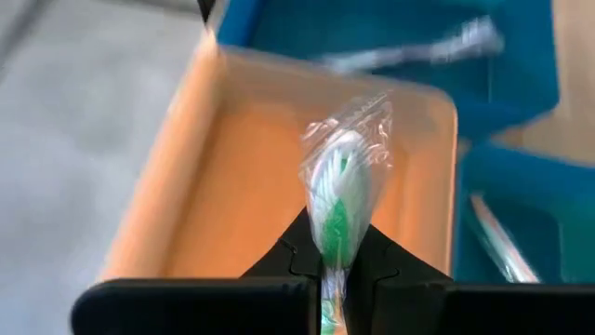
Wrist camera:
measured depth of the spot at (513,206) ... 25.0 centimetres.
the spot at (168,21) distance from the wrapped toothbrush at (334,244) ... 32.6 centimetres.
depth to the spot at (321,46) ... 29.5 centimetres.
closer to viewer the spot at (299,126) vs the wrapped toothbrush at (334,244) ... The wrapped toothbrush at (334,244).
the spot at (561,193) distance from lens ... 23.1 centimetres.
